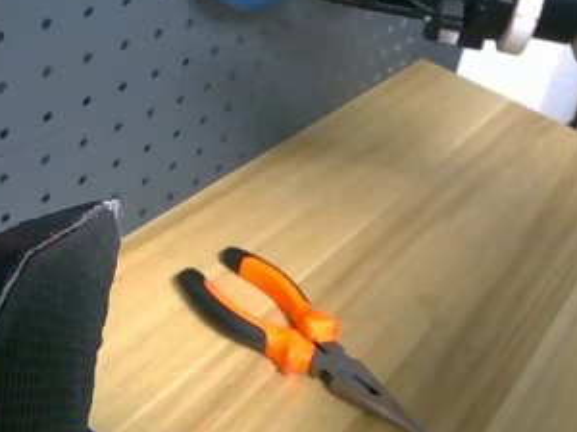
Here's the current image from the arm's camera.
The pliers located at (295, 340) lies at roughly 15.8 inches from the camera.
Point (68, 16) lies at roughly 13.4 inches from the camera.
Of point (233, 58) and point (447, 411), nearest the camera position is point (447, 411).
